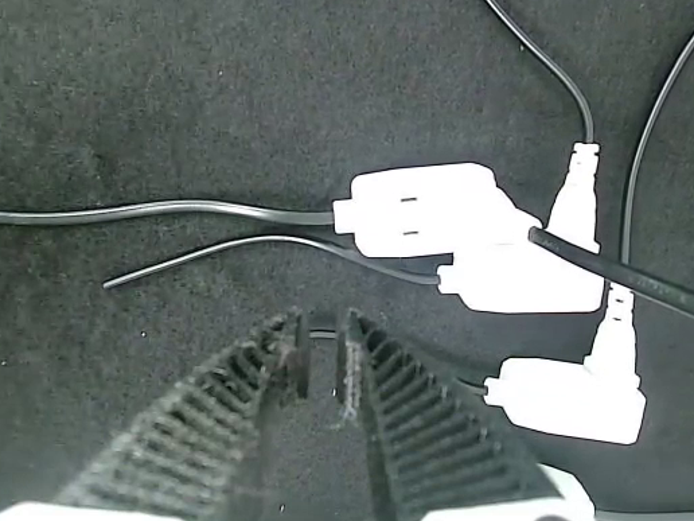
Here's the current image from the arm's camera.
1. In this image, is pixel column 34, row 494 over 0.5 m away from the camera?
Nope.
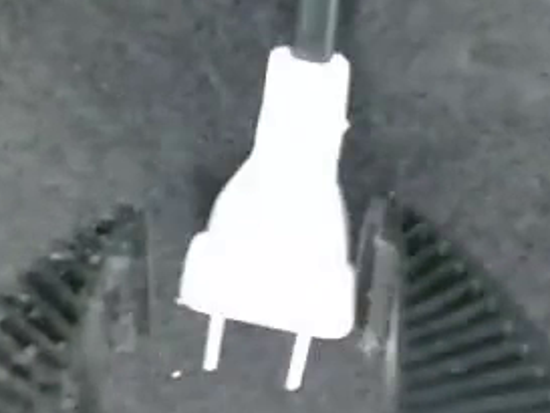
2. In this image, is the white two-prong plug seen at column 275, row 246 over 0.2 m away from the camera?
Nope.
